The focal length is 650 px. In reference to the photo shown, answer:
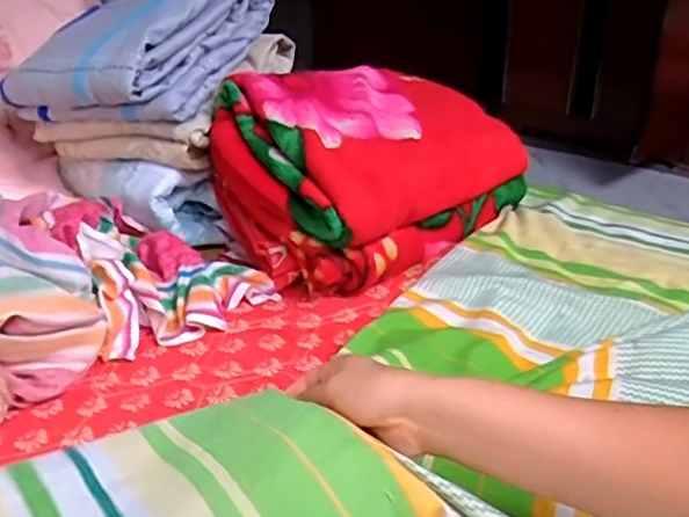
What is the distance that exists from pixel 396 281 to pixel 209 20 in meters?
0.443

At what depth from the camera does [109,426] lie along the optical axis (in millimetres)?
668

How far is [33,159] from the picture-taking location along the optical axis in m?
1.144

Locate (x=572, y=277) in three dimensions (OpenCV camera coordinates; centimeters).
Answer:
(28.8, 2.4, 82.3)

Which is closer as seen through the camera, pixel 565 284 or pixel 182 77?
pixel 565 284

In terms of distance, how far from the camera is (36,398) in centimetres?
69.3

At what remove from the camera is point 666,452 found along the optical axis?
384 millimetres

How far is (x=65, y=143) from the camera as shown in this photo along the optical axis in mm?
1046

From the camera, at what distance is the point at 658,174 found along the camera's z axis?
2121 millimetres

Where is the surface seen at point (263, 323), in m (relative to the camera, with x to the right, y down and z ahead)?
(-0.101, 0.082, 0.815)

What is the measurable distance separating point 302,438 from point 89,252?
444mm

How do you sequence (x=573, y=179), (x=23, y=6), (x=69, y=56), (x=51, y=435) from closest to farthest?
(x=51, y=435), (x=69, y=56), (x=23, y=6), (x=573, y=179)

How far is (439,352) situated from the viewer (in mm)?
703

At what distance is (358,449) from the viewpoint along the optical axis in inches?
15.96

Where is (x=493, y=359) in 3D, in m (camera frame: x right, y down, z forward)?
(0.160, 0.109, 0.702)

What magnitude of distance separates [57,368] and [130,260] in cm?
15.6

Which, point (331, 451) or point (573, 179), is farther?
point (573, 179)

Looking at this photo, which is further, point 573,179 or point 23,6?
point 573,179

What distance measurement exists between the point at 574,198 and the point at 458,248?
238mm

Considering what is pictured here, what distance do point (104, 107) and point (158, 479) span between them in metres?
0.656

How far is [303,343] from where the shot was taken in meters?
0.776

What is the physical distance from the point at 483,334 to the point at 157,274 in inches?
16.11

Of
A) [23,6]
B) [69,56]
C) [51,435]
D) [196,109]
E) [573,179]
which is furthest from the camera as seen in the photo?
[573,179]
